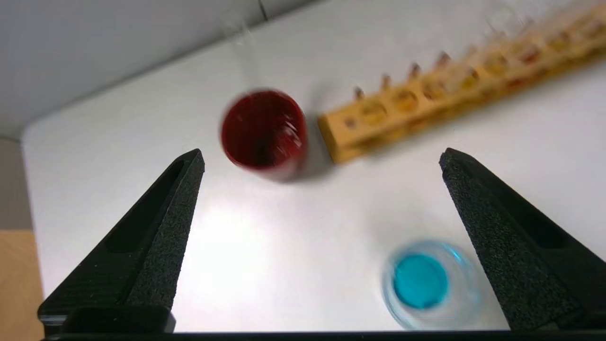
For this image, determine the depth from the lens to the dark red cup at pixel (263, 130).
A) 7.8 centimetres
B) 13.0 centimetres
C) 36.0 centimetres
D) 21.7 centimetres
C
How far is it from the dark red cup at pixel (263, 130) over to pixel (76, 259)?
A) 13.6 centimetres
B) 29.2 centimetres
B
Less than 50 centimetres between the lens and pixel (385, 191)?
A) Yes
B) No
A
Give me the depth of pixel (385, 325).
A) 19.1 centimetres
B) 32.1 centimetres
B
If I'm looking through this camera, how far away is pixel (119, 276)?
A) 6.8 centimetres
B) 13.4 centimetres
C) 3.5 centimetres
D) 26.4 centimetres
A
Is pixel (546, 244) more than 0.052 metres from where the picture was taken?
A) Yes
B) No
A
